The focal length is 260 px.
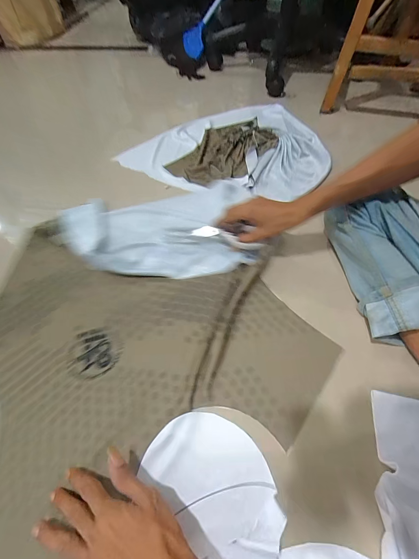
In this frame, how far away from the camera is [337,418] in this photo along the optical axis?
340mm

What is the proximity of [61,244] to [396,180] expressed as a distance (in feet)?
1.99

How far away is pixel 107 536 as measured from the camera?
0.782 feet

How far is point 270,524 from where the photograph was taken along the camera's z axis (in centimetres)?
27.8

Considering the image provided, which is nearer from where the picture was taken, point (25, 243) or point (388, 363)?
point (388, 363)

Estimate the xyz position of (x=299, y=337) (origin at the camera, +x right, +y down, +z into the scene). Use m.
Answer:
(0.140, 0.091, 0.404)

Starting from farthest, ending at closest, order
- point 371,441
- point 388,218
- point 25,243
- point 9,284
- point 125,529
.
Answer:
point 25,243 > point 9,284 > point 388,218 > point 371,441 > point 125,529

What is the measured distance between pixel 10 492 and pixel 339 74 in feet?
4.05

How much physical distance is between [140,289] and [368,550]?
1.425 feet

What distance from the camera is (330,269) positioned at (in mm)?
484

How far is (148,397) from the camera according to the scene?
36.0 centimetres

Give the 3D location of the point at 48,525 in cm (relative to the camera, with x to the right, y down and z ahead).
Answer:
(-17.2, 26.2, 27.5)

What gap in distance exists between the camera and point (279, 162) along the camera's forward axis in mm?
676

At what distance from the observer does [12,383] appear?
1.256 feet

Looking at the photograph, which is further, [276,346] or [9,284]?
[9,284]

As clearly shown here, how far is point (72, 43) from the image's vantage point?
150.8 centimetres

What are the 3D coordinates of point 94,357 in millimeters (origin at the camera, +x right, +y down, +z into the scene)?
(-177, 121, 398)

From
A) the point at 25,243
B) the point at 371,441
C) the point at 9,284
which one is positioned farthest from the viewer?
the point at 25,243

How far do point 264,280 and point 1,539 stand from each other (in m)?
0.47

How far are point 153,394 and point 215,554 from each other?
175mm

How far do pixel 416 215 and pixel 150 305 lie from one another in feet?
1.47

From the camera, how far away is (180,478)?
1.009ft
